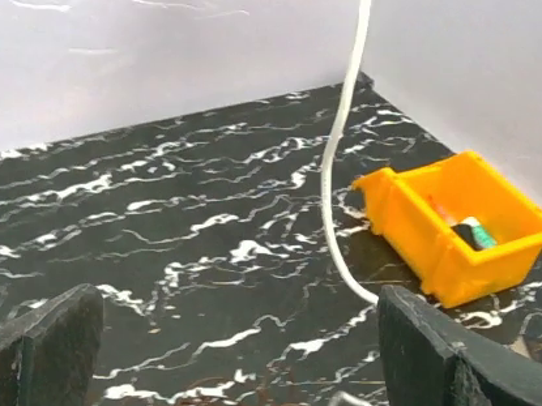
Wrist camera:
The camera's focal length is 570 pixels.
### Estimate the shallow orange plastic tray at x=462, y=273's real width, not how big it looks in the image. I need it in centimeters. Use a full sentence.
The physical width of the shallow orange plastic tray at x=462, y=273 comes out to 17 cm.

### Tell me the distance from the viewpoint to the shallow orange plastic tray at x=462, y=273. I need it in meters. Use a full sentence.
The shallow orange plastic tray at x=462, y=273 is at a depth of 0.51 m.

